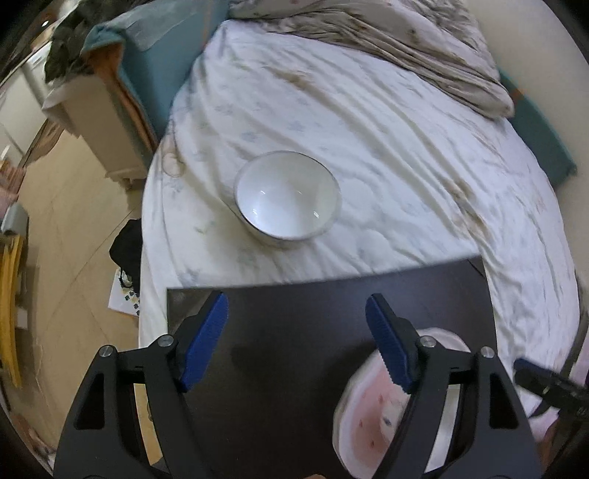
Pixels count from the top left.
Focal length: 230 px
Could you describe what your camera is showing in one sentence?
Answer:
A white bowl sits on a rumpled, stained white cloth behind a dark flat board, with a pink and white rounded object on the board and black gripper fingers with blue tips in the foreground.
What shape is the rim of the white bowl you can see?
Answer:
The rim of the bowl is round.
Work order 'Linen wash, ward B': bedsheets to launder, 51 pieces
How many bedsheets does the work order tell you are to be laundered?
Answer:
51 pieces
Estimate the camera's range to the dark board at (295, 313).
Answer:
I'd estimate 0.234 metres.
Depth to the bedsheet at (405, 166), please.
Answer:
Maybe 0.347 metres.
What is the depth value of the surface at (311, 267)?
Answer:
The surface at (311, 267) sits about 0.259 metres away.
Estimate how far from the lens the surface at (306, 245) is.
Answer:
Approximately 0.268 metres.
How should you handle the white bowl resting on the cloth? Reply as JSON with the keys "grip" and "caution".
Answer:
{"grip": "Pinch the rim gently between the two fingertips and keep the bowl level", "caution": "Avoid squeezing hard, as it may be breakable, and lift slowly so the cloth isn't dragged along"}
